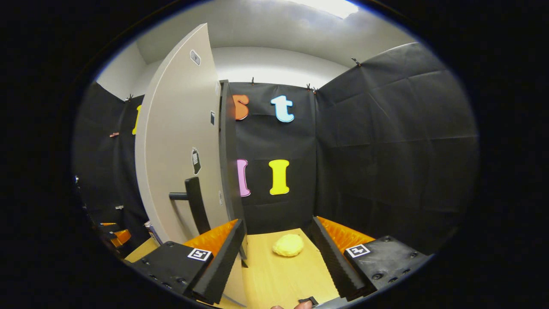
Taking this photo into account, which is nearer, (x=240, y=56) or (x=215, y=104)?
(x=215, y=104)

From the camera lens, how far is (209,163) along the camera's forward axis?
26.3 centimetres

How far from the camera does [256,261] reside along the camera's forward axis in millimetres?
475

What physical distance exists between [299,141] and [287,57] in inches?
46.34

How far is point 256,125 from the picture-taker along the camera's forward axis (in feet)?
2.974

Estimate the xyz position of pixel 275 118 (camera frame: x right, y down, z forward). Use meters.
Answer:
(0.001, -0.321, 0.949)

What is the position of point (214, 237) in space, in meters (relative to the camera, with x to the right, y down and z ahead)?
(-0.053, 0.079, 0.093)

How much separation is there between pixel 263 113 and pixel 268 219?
2.835ft

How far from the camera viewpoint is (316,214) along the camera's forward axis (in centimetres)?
99.8

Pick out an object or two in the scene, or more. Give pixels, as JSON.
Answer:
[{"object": "door handle", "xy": [195, 206]}]

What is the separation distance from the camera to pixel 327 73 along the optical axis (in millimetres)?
1247

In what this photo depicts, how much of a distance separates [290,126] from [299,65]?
0.906 metres

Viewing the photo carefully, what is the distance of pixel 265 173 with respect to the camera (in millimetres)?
926

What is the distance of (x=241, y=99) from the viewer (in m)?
0.864

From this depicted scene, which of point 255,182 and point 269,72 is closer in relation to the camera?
point 255,182

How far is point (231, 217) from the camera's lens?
14.31 inches

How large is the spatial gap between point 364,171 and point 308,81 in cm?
104.8

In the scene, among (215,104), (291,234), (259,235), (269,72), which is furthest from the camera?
(269,72)
